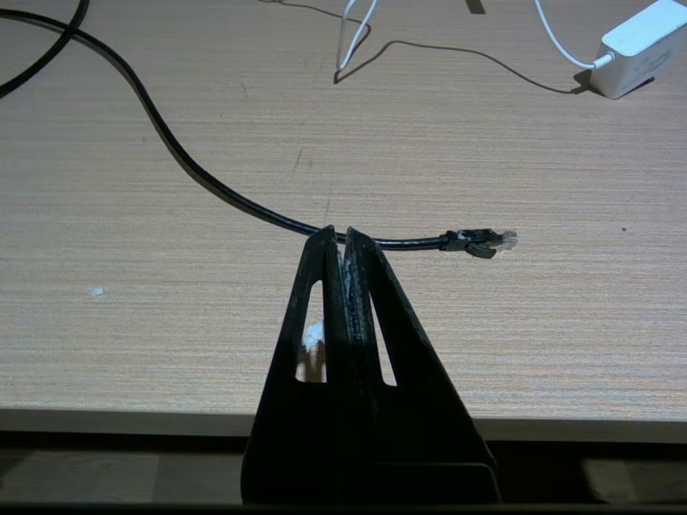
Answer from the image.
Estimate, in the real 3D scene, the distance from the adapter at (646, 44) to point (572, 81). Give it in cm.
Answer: 5.1
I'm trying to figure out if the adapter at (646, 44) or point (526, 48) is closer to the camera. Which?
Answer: adapter at (646, 44)
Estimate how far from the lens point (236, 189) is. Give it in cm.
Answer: 29.6
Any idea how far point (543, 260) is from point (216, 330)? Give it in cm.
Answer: 18.5
